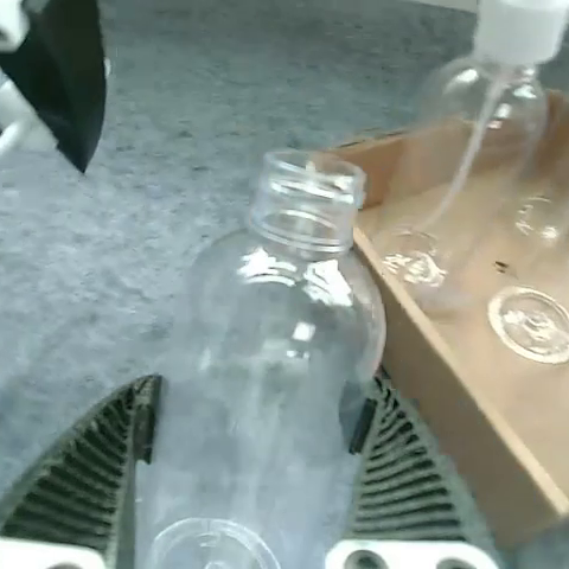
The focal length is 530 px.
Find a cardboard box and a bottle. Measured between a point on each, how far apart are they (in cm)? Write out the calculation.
Cardboard box: at (507, 455), depth ≈ 15.6 cm
Bottle: at (484, 107), depth ≈ 16.5 cm
Offset in the image plane ≈ 10.4 cm
Depth offset = 16.5 - 15.6 = 0.9 cm
Total distance = sqrt(offset in the image plane^2 + depth offset^2) = sqrt(10.4^2 + 0.9^2) = 10.4 cm
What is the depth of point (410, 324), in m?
0.18
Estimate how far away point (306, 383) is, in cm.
10.3
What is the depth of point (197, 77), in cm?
32.1
